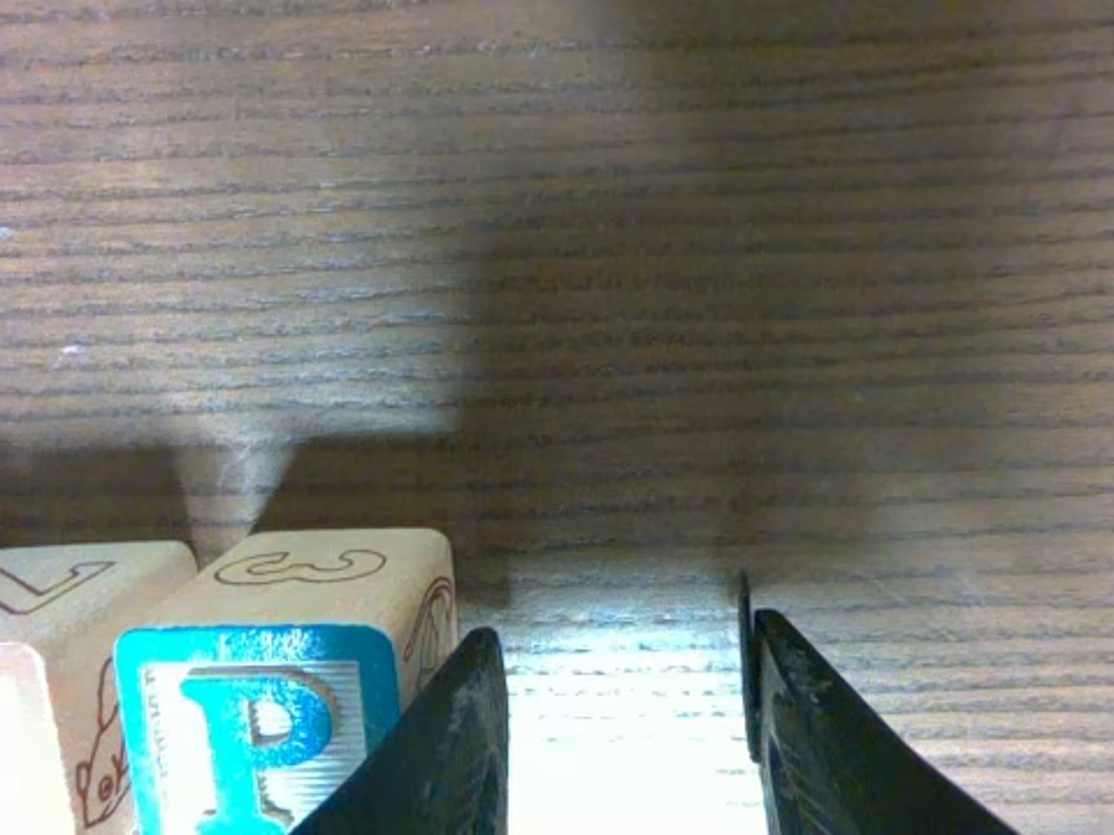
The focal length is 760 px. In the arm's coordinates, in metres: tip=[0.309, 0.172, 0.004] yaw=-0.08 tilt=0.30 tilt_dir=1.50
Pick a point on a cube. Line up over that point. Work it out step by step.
Cube: pixel (281, 659)
Going straight down, the gripper lands at: (607, 643)
Offset right in the image ≈ -0.033 m
Offset up in the image ≈ 0.011 m, after correcting for the viewing angle (in raw pixels, the point is below the landing spot)
Image right, in the arm's axes = (cos(yaw), sin(yaw)) = (cos(-0.08), sin(-0.08)) = (0.997, -0.080)
Image up, in the arm's axes = (-sin(yaw), cos(yaw)) = (0.080, 0.997)
Move = offset right × image right + offset up × image up = -0.033 × (0.997, -0.080) + 0.011 × (0.080, 0.997) = (-0.032, 0.014) m
Target = tip + move = (0.309, 0.172) + (-0.032, 0.014) = (0.277, 0.186) m
Distance to move = √((-0.032)² + 0.014²) = 0.035 m
Lined up already (within 0.02 m)? 0.035 ≥ 0.02, so no
